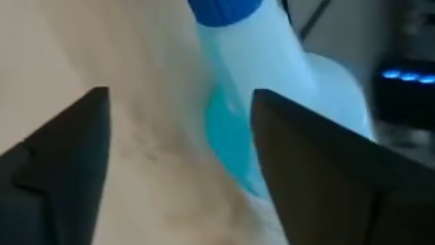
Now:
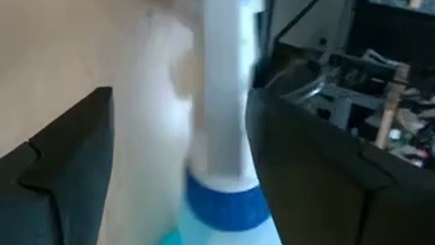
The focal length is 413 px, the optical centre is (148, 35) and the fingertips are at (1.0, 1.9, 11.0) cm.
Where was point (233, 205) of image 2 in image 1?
out of view
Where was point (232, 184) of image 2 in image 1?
out of view
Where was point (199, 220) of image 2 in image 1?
[207, 26]
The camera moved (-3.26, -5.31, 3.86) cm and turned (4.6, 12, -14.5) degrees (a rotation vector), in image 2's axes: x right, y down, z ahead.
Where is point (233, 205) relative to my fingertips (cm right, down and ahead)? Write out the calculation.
Same point in image 1: out of view, so can't triangulate
Depth ~ 13.8 cm
Right of the camera = (x - centre x) * depth / focal length = (233 - 148) * 13.8 / 413 = 2.8 cm
Down from the camera = (y - centre y) * depth / focal length = (205 - 35) * 13.8 / 413 = 5.7 cm
Offset = (right, down, depth) - fingertips = (2.8, 5.7, 13.8) - (1.0, 1.9, 11.0) = (1.8, 3.8, 2.8) cm
Between the fingers? no
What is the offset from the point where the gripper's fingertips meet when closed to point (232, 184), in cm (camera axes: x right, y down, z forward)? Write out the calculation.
Same point in image 1: out of view, so can't triangulate
Depth ~ 13.6 cm
Right of the camera = (x - centre x) * depth / focal length = (232 - 148) * 13.6 / 413 = 2.8 cm
Down from the camera = (y - centre y) * depth / focal length = (184 - 35) * 13.6 / 413 = 4.9 cm
Offset = (right, down, depth) - fingertips = (2.8, 4.9, 13.6) - (1.0, 1.9, 11.0) = (1.8, 3.0, 2.6) cm
Between the fingers? no
